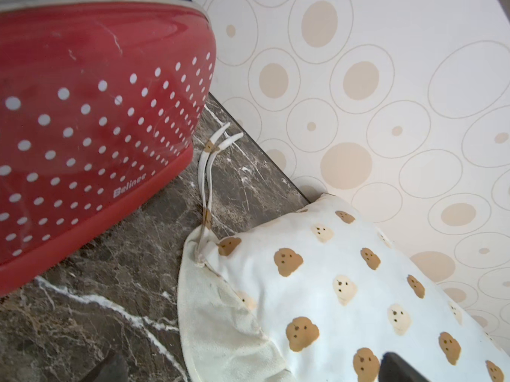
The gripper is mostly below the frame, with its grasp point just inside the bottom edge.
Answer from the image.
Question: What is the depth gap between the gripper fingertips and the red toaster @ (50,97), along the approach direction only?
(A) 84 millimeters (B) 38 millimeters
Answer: A

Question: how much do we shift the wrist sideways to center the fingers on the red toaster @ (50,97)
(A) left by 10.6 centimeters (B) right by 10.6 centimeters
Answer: A

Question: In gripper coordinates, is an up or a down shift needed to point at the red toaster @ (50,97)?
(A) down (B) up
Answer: B

